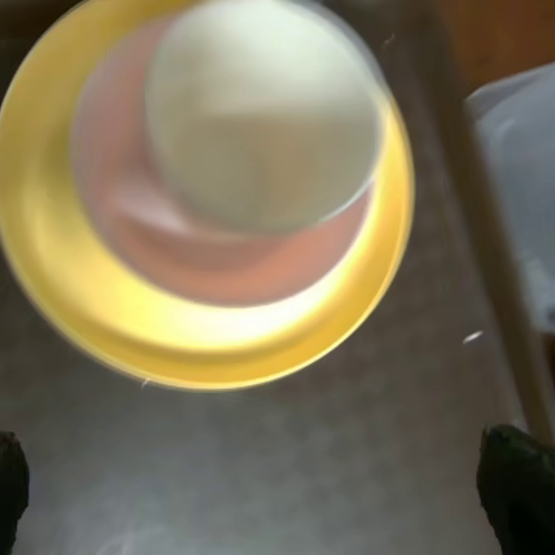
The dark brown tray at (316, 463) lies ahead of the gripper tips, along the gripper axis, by one hundred five millimetres.
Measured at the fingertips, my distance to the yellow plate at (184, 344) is one hundred thirty-three millimetres.
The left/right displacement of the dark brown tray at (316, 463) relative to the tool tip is thirty-four millimetres to the right.
